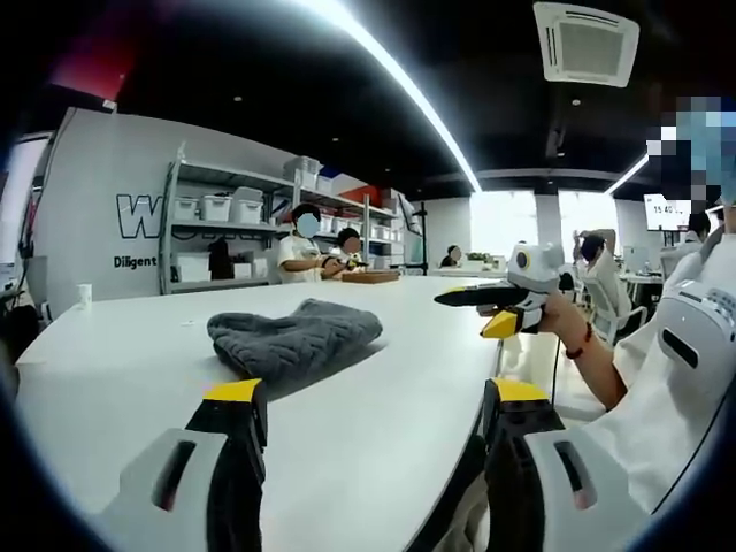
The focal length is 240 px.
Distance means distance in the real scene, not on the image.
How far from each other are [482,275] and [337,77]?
9.511ft

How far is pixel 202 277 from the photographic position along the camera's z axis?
78.45 inches

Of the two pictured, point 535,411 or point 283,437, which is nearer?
point 535,411

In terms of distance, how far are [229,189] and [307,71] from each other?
160.9 cm

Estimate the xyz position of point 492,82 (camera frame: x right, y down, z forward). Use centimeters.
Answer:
(137.0, -218.6, 184.3)

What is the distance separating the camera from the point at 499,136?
307.2 cm

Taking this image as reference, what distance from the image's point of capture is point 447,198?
18.621 ft

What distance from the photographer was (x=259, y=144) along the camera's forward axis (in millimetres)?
2782

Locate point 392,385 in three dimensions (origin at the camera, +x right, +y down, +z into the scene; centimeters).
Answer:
(2.4, 12.9, 26.1)

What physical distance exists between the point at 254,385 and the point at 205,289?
278.0 centimetres

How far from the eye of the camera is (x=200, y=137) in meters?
2.023

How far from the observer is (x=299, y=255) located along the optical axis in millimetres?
1828

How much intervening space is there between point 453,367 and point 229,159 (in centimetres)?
327.7

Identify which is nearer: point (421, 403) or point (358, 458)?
point (358, 458)

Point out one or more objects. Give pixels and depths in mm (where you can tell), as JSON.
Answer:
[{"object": "long ceiling light", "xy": [401, 77], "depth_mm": 1622}, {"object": "white table", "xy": [127, 368]}, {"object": "grey towel", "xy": [296, 338], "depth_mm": 273}]

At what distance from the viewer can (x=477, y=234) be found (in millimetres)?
5357

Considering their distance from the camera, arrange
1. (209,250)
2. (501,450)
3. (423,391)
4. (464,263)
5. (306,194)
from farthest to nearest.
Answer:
(464,263), (306,194), (209,250), (423,391), (501,450)

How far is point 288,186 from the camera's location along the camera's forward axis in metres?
2.702
